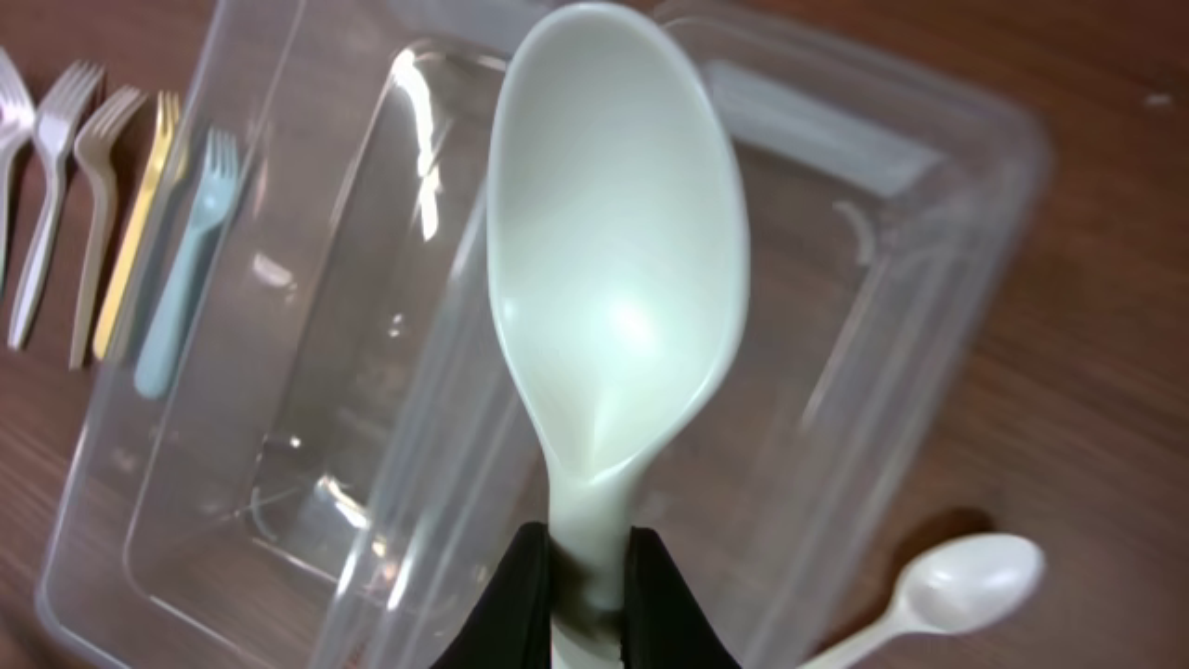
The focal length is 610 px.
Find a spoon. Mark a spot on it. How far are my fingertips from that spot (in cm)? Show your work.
Where the fingertips would meet: pixel (587, 553), depth ≈ 9.5 cm
Spoon: pixel (617, 214), depth ≈ 11.4 cm
Ahead = object depth − fingertip depth = 11.4 − 9.5 = 1.9 cm
Right of the fingertips ≈ 0.6 cm
Down from the fingertips ≈ -5.7 cm
Distance = √(ahead² + right² + down²) = √(1.9² + 0.6² + (-5.7)²) = 6.0 cm
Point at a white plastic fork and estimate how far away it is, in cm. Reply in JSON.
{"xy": [64, 104], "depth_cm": 35.4}
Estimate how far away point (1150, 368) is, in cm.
25.9
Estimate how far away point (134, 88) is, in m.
0.350
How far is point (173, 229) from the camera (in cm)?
34.5
